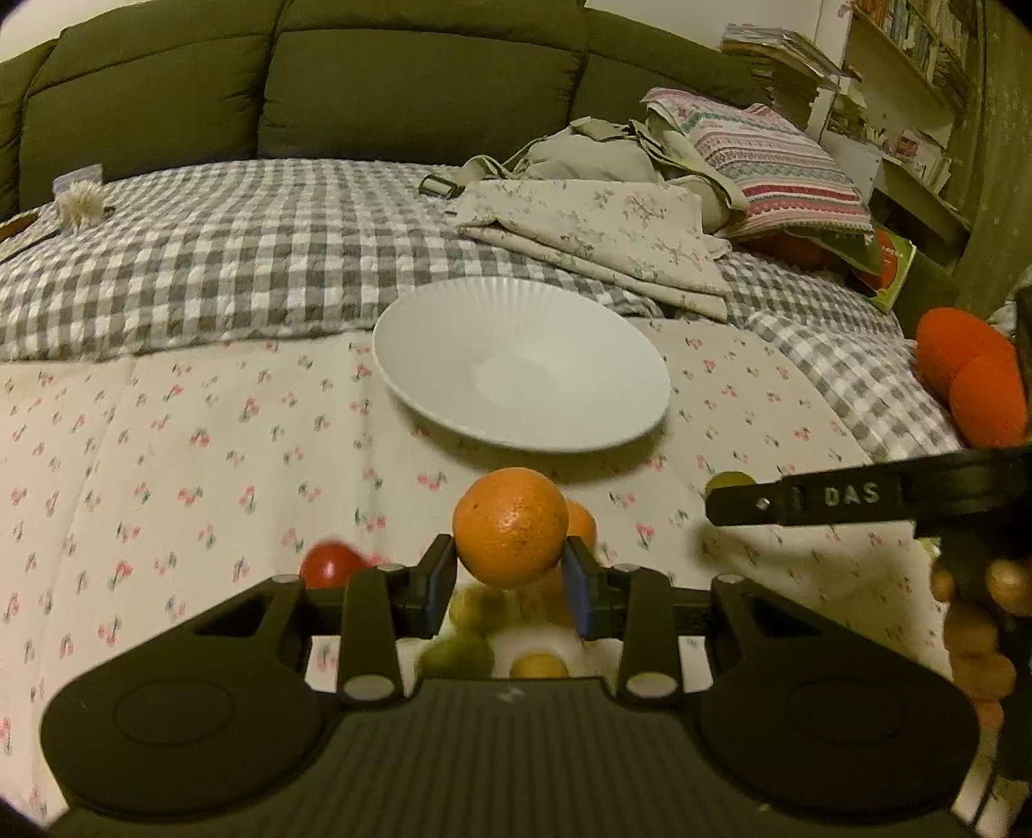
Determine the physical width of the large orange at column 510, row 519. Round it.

4 centimetres

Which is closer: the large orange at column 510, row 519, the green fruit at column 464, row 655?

The large orange

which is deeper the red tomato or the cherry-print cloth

The cherry-print cloth

